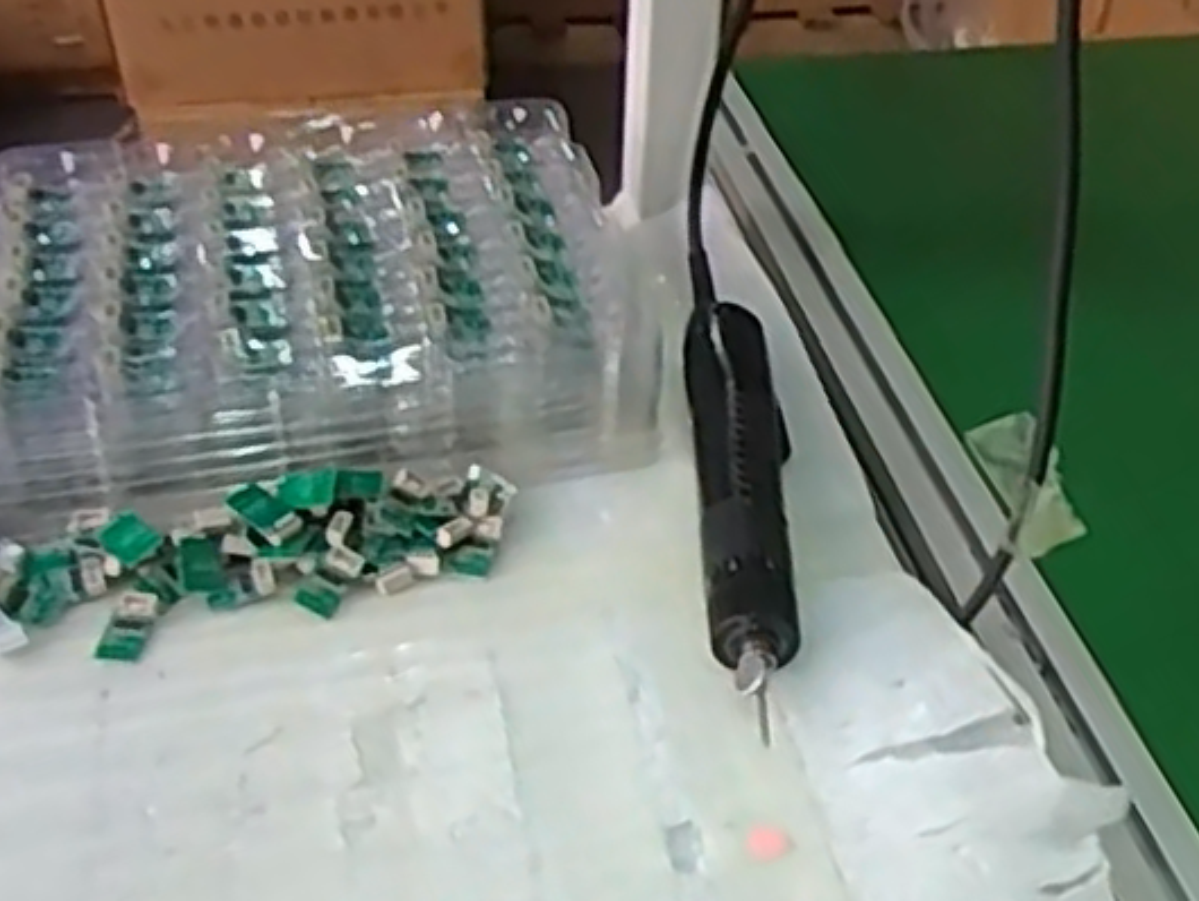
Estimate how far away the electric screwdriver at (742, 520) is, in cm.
56.9
